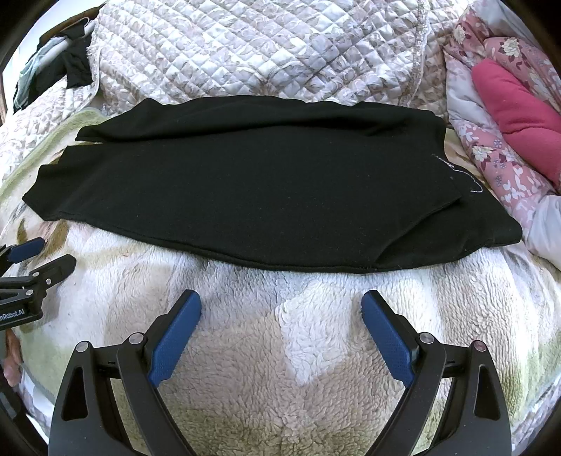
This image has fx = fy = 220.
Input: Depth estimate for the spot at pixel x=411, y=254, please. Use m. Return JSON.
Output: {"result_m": 0.114}
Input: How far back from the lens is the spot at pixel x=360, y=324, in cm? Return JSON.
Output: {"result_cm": 10.0}
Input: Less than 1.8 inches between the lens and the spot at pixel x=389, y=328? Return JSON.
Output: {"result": false}
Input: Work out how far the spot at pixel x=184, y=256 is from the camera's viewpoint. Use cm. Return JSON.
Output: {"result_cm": 12.9}
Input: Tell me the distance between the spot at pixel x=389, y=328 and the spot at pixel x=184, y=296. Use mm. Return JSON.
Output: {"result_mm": 96}
